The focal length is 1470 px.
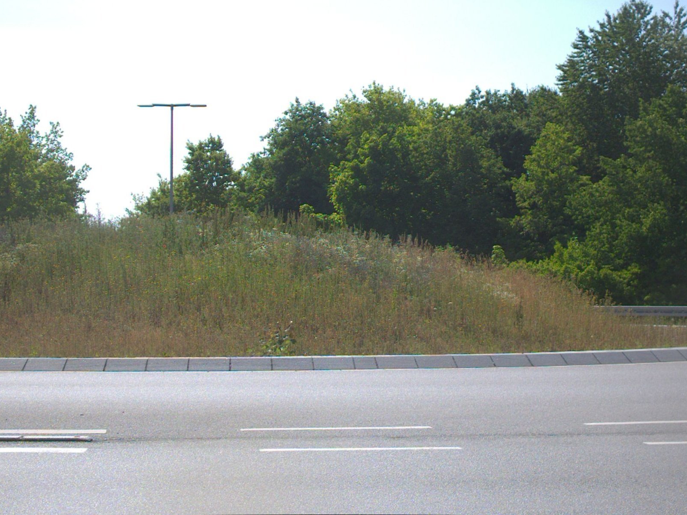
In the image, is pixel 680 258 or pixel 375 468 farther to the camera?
pixel 680 258

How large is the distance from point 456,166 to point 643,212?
17.7 meters

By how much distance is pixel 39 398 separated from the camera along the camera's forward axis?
14.7 m

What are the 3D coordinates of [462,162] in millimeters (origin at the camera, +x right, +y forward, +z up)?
(5842, 72123, 4635)

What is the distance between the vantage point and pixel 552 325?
24.9 metres

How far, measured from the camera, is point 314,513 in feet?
27.4

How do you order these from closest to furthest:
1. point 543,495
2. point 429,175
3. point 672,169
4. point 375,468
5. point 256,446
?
point 543,495
point 375,468
point 256,446
point 672,169
point 429,175

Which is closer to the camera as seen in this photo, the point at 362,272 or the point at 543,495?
the point at 543,495

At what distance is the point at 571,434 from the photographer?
12063 millimetres

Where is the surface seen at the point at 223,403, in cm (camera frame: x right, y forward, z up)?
(-116, 1427, -141)

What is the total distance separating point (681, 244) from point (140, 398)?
40474 millimetres

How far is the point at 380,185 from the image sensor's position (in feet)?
227

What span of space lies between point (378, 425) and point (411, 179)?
190ft

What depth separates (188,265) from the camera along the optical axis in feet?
89.4

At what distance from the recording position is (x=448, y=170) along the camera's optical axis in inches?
2808

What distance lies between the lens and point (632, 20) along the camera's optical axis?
243 feet

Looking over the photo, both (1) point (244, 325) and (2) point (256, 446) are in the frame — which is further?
(1) point (244, 325)

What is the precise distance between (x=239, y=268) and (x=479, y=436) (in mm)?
15349

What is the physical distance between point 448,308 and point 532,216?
43024 mm

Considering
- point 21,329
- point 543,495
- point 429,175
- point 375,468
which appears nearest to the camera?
point 543,495

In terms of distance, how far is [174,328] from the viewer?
75.4 feet

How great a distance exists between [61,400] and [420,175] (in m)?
56.4

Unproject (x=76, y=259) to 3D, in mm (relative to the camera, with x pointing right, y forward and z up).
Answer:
(-5236, 28757, -46)
